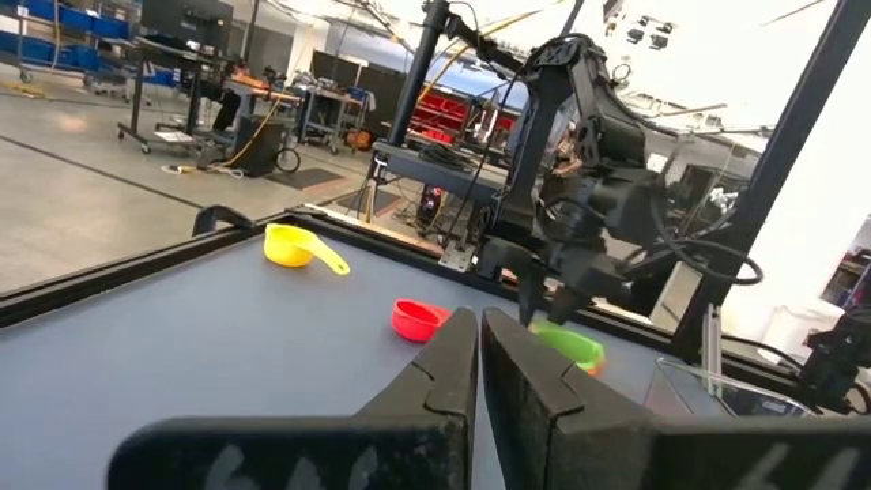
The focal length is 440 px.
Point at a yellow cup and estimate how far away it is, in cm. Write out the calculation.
Location: (294, 245)
Edges: (264, 242), (335, 252)
Span in pixels = √((335 − 264)² + (252 − 242)²) = 72 px
Actual span ≈ 10.1 cm
Distance from the camera = focal length × actual span ÷ span in pixels = 440 × 10.1 ÷ 72 = 61.7 cm
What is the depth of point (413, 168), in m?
1.17
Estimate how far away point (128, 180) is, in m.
3.38
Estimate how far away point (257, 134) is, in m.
4.44
